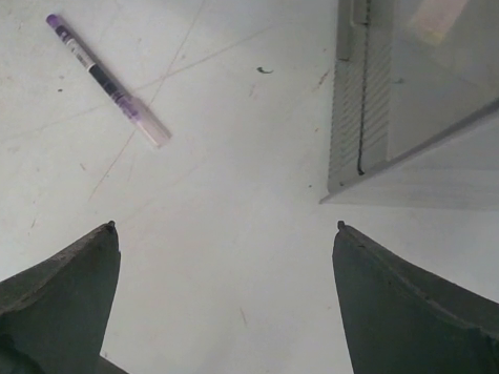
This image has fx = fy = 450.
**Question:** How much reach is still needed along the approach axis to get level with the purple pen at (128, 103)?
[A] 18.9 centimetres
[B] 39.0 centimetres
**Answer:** [A]

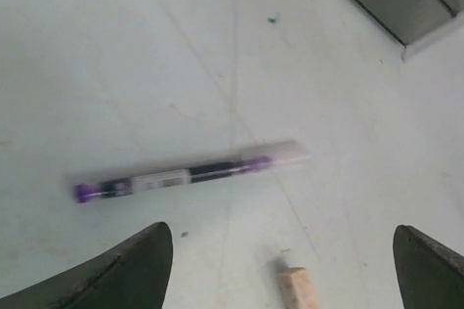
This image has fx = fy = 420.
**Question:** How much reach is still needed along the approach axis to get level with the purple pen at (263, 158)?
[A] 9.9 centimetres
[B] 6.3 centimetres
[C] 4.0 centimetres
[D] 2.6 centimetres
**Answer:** [A]

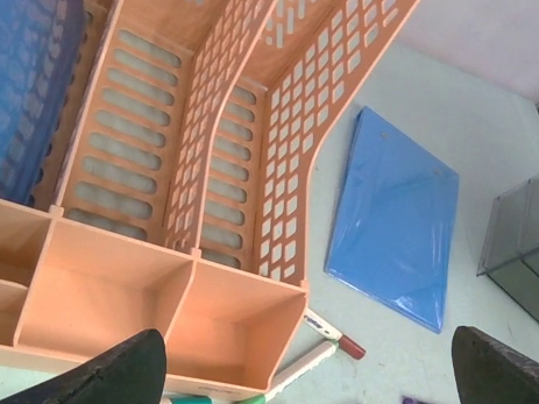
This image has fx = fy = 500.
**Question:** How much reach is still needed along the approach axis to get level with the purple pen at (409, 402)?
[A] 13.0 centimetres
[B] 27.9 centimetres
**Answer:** [A]

